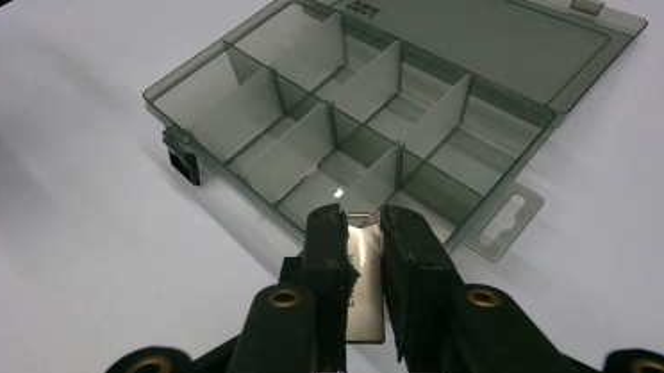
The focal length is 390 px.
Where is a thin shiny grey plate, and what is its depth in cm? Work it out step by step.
Location: (365, 286)
Edge pixels: (365, 227), (365, 343)
Size in pixels = 343 - 227 = 116 px
True size ~ 2.7 cm
Distance from the camera = focal length * true size / size in pixels = 390 * 2.7 / 116 = 9.1 cm
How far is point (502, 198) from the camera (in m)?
0.17
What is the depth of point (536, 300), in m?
0.19
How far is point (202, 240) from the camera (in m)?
0.23
